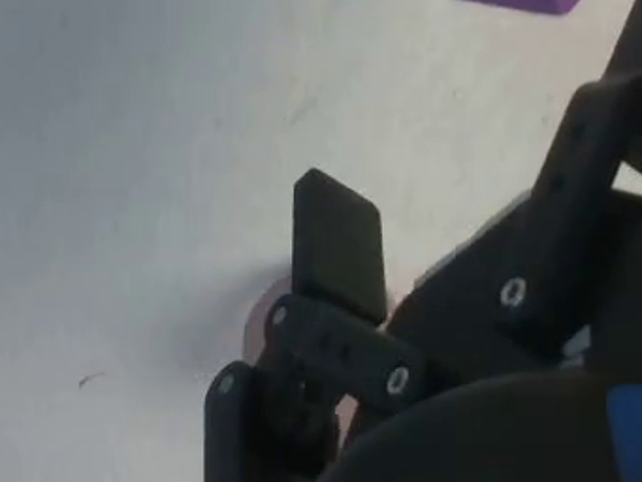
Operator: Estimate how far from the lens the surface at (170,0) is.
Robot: About 342 millimeters.
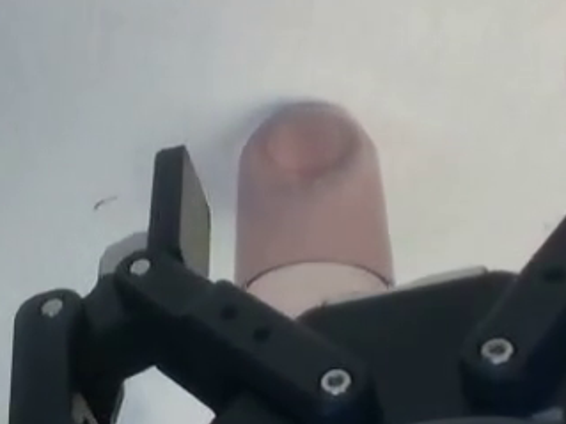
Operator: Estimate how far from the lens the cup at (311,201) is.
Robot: About 445 millimeters.
